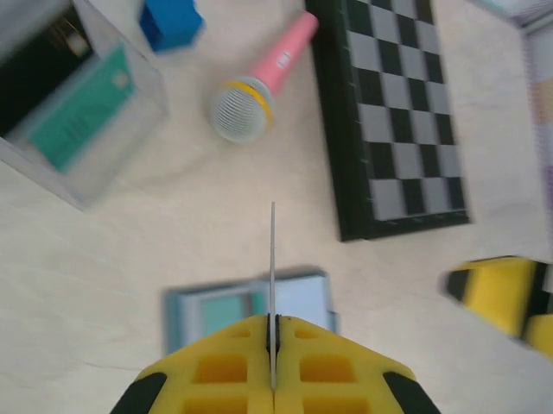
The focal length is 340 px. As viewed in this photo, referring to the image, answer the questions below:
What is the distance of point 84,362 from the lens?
9.17 inches

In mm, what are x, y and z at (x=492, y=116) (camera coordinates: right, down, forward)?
(366, -153, 557)

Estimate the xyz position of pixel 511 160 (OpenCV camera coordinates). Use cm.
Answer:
(40.6, -8.0, 57.0)

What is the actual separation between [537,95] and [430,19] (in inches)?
15.20

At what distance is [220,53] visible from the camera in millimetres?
319

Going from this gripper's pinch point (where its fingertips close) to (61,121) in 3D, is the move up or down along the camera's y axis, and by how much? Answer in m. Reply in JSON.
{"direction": "up", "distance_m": 0.089}

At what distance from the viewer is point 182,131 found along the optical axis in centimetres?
29.0

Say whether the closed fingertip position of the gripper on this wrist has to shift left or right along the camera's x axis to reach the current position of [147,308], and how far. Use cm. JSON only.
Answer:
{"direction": "left", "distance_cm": 9.6}

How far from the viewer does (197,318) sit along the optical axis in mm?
264

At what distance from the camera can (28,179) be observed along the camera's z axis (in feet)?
0.758

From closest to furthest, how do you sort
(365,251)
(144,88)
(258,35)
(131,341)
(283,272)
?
(131,341), (144,88), (283,272), (258,35), (365,251)

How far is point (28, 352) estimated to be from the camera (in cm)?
21.8

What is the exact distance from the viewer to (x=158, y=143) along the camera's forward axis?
279mm

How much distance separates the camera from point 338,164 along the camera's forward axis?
1.168 ft

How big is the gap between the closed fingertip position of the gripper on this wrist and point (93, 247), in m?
0.200

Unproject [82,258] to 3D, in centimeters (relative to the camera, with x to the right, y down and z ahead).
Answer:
(-13.5, 3.6, 24.1)

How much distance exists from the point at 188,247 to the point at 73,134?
0.117 metres

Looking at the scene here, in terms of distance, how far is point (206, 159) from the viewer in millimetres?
298

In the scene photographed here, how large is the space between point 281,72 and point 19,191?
227 mm

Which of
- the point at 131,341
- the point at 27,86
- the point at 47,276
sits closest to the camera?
the point at 27,86

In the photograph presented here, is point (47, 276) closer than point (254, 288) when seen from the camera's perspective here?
Yes

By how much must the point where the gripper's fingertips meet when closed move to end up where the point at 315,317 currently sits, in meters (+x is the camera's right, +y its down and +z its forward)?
(0.040, 0.067, 0.221)

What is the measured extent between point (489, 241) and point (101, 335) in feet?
1.704

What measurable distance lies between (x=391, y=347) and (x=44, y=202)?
363mm

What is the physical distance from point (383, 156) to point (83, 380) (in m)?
0.323

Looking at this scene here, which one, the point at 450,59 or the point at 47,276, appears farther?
the point at 450,59

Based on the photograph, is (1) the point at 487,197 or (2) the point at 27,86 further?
(1) the point at 487,197
